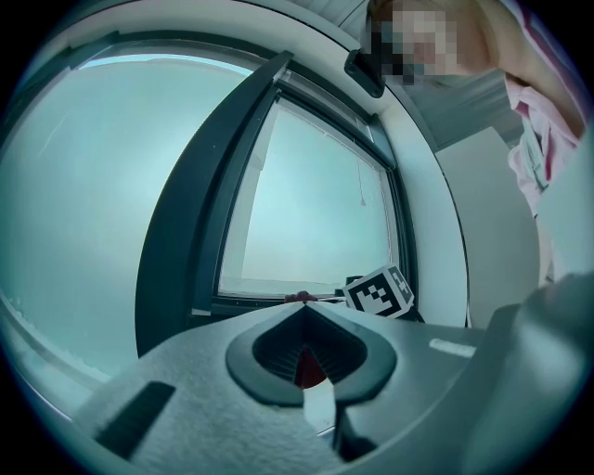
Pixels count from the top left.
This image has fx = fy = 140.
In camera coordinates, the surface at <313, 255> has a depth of 42.7 cm.
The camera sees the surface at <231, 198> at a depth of 26.1 cm.
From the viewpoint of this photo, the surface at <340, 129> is 57.0 cm away.
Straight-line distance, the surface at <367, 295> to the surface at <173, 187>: 33.6 cm.
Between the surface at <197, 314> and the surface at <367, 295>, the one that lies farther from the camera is the surface at <197, 314>.
